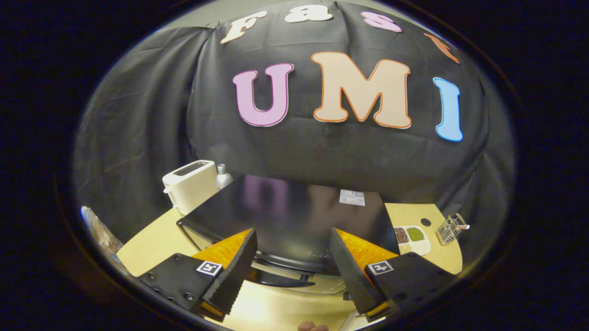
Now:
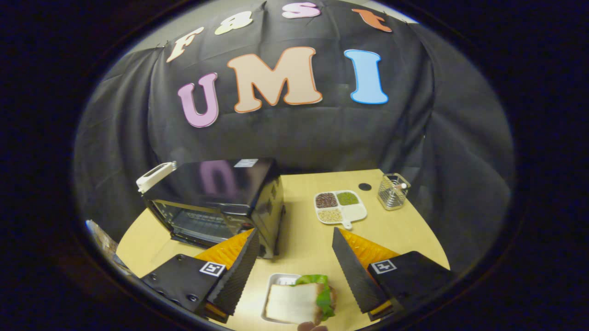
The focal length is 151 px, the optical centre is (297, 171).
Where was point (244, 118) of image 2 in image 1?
[318, 127]
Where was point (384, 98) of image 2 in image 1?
[460, 136]
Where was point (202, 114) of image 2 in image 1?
[263, 110]
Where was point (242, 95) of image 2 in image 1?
[326, 99]
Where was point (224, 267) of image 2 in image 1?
on the gripper
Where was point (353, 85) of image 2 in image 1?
[439, 117]
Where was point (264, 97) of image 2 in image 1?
[352, 108]
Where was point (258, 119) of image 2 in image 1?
[337, 132]
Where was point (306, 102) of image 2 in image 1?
[395, 125]
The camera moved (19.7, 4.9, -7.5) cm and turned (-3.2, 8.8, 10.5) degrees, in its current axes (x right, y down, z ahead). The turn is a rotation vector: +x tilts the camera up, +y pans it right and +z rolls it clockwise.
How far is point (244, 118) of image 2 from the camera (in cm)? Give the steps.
In image 1: (318, 127)
Lens distortion: too large to triangulate
Estimated depth: about 59.0 cm
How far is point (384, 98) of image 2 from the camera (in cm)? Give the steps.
In image 1: (460, 136)
Lens distortion: too large to triangulate
Estimated depth: about 47.6 cm
